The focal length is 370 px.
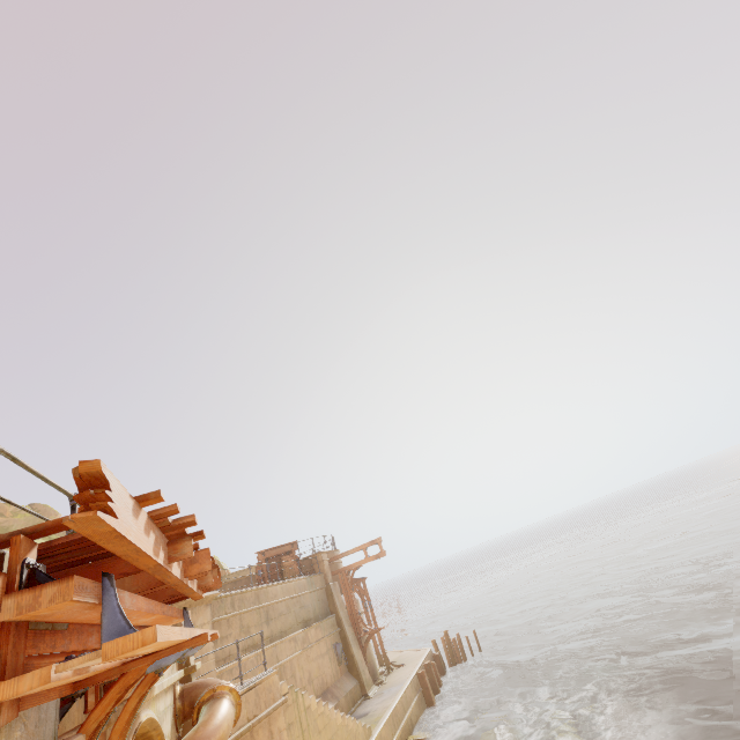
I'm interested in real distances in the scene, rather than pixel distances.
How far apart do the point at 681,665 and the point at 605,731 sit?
596 centimetres

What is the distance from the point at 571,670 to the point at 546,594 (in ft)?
78.6

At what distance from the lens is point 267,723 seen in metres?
9.23

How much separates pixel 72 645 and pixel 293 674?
16.3 meters

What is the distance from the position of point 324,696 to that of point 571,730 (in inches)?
379

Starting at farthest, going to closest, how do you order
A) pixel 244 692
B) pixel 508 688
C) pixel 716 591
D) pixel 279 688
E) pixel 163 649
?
pixel 716 591
pixel 508 688
pixel 279 688
pixel 244 692
pixel 163 649

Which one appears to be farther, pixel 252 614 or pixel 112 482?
pixel 252 614

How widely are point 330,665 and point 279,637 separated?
13.2 feet

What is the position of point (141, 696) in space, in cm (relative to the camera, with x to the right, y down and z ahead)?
(-201, 287, 325)

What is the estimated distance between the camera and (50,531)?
2.16 m

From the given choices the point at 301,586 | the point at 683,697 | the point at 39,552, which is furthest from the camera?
the point at 301,586

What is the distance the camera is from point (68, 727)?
270cm

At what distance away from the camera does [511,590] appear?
169 feet

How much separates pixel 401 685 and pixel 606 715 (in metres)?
8.73

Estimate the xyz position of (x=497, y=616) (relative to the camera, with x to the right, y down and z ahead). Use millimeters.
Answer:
(13208, 25520, 38250)

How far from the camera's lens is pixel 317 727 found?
10.9m

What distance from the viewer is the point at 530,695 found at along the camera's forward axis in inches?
712

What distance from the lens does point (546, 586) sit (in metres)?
44.3

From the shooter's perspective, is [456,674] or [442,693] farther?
[456,674]

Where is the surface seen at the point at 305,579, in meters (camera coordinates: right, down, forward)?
(-3.33, 10.89, 19.20)

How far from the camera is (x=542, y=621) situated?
3009 centimetres

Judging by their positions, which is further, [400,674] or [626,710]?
[400,674]

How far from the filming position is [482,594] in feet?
190
